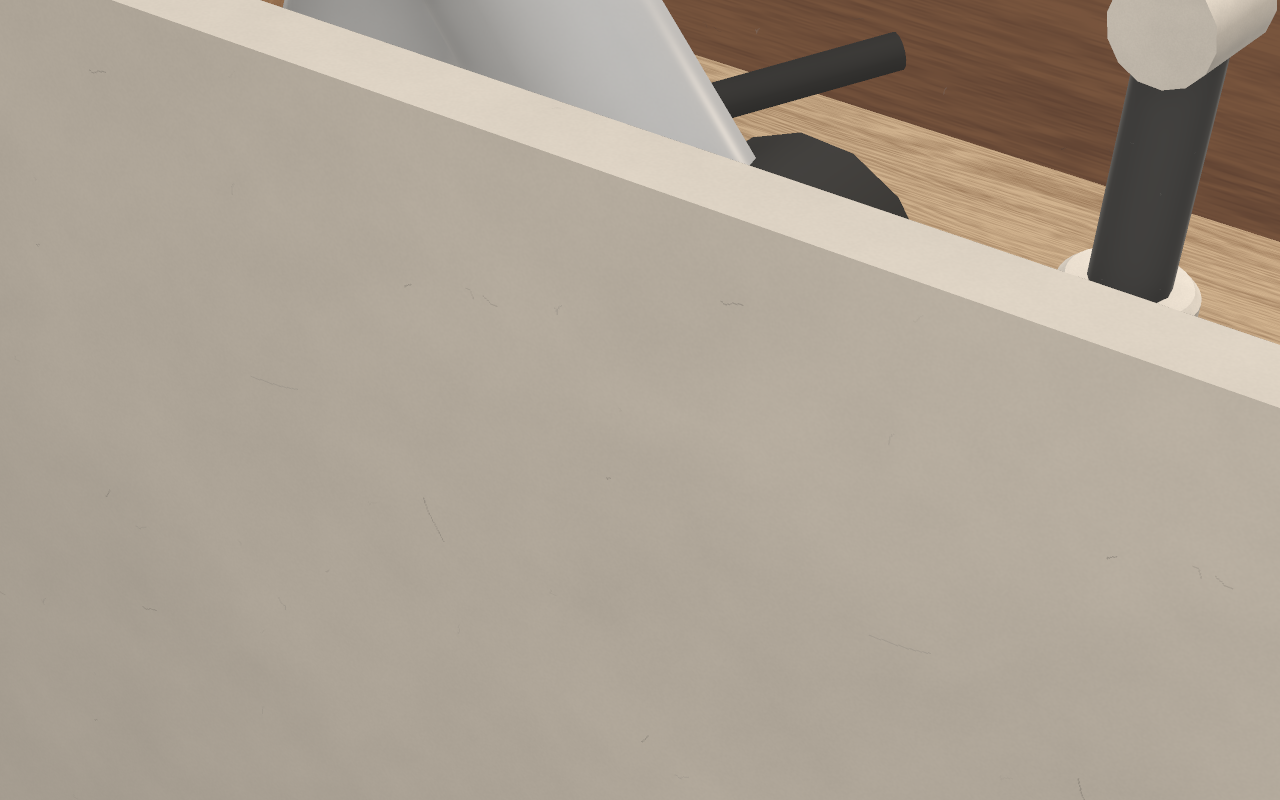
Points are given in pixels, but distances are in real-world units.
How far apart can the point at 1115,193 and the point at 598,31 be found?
0.542m

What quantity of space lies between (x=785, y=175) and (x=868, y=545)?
14.4 cm

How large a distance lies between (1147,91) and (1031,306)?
0.638 m

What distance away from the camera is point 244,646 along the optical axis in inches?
23.37

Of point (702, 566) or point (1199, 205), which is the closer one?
point (702, 566)

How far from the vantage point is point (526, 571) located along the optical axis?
1.704 feet

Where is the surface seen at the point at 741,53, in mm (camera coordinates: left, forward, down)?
(-79, 1688, -268)

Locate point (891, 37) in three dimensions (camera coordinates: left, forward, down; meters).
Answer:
(-0.140, 1.213, -0.202)

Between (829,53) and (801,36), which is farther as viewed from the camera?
(801,36)

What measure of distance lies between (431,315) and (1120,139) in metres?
0.630

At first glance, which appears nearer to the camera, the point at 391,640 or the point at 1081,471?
the point at 1081,471

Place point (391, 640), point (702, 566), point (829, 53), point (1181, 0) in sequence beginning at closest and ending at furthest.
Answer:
point (702, 566) → point (391, 640) → point (1181, 0) → point (829, 53)

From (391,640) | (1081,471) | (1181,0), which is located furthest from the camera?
(1181,0)

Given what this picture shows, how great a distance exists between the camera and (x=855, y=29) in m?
1.625

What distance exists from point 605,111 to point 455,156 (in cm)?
11.0

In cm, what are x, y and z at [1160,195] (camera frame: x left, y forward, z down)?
(-24.9, 104.4, -9.8)

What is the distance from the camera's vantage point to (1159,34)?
0.992 metres

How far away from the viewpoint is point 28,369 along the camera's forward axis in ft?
1.904

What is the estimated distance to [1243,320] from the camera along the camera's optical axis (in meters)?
1.140

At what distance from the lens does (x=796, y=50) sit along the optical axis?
1661 millimetres

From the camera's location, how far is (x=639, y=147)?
17.91 inches

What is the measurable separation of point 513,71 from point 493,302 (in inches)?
4.67

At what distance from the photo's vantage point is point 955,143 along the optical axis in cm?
127.3
